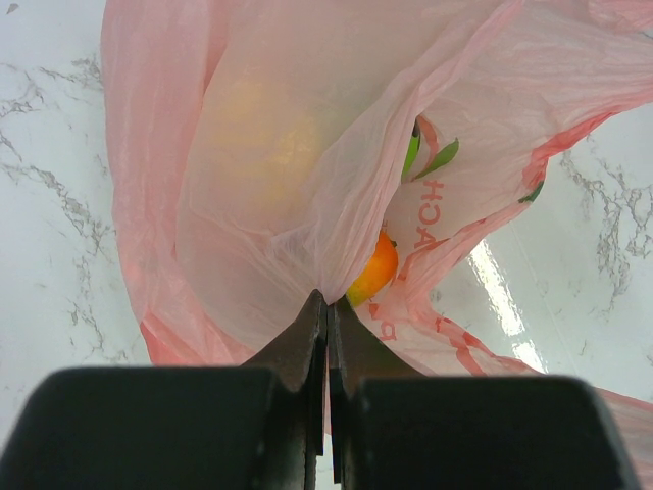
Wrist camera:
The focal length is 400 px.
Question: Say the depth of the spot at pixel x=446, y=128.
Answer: Depth: 29.0 cm.

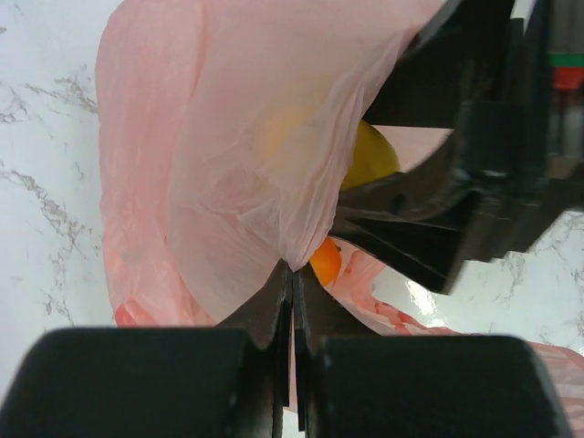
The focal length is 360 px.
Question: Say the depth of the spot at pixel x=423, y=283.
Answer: Depth: 15.6 cm.

